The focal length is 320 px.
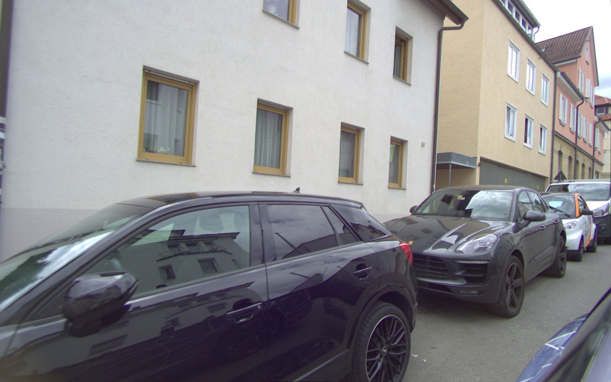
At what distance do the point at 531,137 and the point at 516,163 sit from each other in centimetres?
292

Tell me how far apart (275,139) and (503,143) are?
11.9 meters

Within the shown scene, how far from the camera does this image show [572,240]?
699 centimetres

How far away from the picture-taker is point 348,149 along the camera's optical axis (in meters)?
7.91

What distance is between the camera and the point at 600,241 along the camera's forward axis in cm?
972

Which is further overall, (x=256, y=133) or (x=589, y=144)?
(x=589, y=144)

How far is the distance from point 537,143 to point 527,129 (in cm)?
186

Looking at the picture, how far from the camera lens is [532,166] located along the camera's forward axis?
16.5 metres

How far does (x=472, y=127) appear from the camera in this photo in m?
12.6

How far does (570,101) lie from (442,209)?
72.2 ft

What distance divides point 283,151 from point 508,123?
13.7 m

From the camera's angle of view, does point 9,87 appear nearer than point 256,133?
Yes

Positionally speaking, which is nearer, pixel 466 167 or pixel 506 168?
pixel 466 167

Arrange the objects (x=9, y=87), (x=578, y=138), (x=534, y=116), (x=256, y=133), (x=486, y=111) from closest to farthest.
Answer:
(x=9, y=87)
(x=256, y=133)
(x=486, y=111)
(x=534, y=116)
(x=578, y=138)

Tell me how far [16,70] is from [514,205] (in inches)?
265

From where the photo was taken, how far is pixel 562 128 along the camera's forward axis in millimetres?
20163

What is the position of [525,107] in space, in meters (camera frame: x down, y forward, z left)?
(-3.79, 15.56, -11.03)

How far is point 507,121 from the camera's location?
14.1 meters

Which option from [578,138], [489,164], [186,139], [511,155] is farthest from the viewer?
[578,138]

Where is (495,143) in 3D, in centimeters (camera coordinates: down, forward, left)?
(-180, 1332, -816)

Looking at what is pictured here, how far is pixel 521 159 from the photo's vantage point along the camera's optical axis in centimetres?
1540

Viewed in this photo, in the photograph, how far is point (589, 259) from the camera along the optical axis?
23.4ft

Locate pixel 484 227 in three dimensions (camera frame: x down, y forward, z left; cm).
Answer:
(49, 397, -230)
